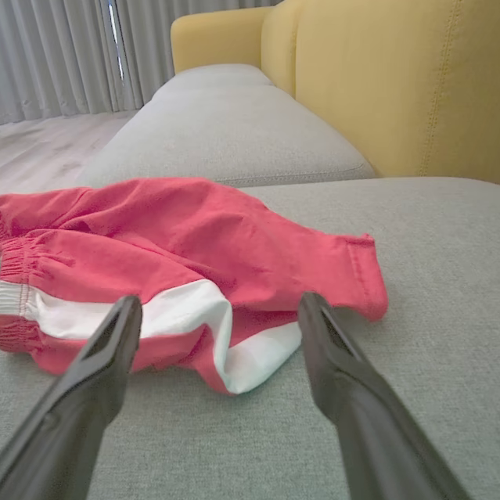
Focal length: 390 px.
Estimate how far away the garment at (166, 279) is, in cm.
24.1
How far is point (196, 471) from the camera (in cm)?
18.0
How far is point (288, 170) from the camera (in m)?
0.646
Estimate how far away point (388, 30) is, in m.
0.645
